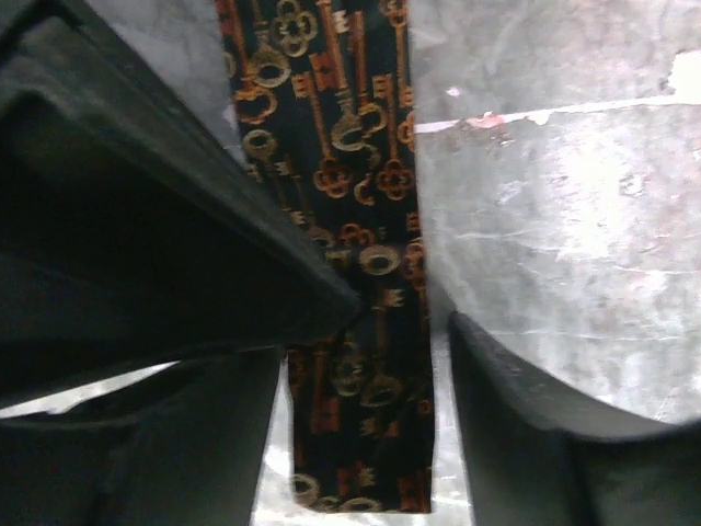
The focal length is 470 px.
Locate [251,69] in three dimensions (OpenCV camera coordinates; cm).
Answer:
(-2.6, -5.2, 12.8)

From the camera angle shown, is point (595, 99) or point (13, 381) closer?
point (13, 381)

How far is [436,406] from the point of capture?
0.534 ft

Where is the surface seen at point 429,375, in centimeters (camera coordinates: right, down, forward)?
(2.6, 3.6, 15.1)

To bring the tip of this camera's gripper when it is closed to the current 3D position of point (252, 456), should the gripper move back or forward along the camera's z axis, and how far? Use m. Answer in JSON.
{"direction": "back", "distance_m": 0.035}

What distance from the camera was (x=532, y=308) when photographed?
14.7 cm

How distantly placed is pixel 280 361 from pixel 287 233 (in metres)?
0.058

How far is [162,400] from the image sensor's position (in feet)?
0.259

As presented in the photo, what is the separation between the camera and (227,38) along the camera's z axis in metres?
0.127

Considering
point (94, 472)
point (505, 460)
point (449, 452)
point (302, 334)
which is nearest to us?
point (94, 472)

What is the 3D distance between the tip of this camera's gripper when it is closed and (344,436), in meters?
0.037

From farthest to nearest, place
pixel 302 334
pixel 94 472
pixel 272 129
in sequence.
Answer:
1. pixel 272 129
2. pixel 302 334
3. pixel 94 472

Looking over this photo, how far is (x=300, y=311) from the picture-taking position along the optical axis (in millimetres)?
106

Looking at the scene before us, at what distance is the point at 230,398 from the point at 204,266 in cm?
2.8

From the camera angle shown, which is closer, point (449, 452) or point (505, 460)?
point (505, 460)

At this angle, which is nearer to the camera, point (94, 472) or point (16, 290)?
point (94, 472)

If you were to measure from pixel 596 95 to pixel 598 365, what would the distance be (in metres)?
0.086

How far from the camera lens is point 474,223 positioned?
0.140 metres

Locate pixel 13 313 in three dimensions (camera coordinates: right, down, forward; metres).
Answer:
(-0.055, 0.008, 0.081)

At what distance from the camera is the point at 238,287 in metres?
0.095

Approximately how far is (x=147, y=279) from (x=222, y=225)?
0.055 ft

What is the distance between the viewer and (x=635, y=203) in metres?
0.133

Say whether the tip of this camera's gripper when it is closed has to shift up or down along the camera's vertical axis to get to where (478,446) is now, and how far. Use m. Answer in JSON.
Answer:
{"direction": "down", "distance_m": 0.022}

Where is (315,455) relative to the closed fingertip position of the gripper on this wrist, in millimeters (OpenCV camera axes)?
(-16, 43, 2)

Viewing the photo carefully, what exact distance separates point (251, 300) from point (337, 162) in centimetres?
5.3

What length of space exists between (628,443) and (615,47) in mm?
118

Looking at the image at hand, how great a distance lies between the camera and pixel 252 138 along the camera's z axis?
134mm
